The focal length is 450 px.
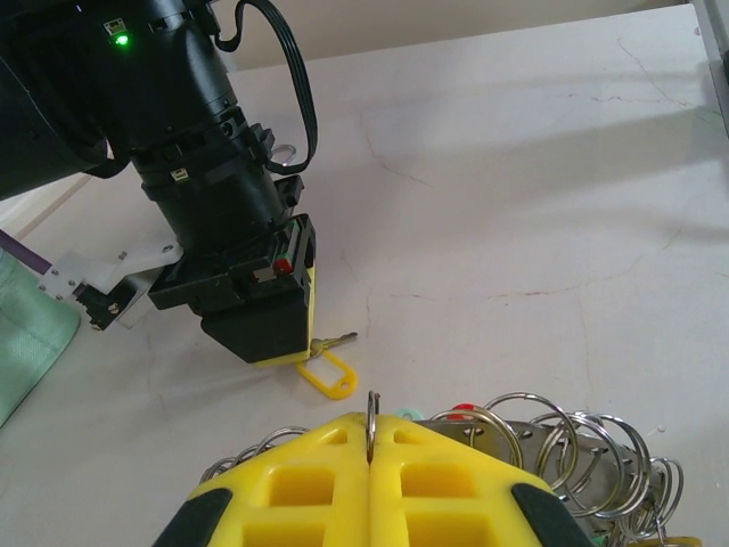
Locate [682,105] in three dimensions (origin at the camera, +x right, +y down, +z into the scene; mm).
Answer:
(263, -139, 367)

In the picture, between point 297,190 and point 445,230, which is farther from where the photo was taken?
point 445,230

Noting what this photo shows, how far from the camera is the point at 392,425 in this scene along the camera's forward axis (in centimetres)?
8.4

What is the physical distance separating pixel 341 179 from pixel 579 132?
8.43 inches

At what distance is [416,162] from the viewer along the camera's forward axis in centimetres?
41.5

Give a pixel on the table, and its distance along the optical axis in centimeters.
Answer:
[547, 205], 33.0 centimeters

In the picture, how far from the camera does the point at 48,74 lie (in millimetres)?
169

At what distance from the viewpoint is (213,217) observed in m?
0.21

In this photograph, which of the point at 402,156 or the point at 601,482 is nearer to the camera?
the point at 601,482

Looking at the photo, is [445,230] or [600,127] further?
[600,127]

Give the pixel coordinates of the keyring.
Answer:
(373, 408)

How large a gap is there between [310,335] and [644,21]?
0.51 meters

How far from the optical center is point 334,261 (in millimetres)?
352

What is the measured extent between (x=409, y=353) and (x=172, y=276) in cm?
14.2

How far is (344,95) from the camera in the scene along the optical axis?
1.847ft

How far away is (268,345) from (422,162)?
0.801 feet

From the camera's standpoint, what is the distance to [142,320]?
366 millimetres

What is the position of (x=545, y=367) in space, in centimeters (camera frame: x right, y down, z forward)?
(9.9, 5.2, 24.4)

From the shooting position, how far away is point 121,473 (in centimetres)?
27.2
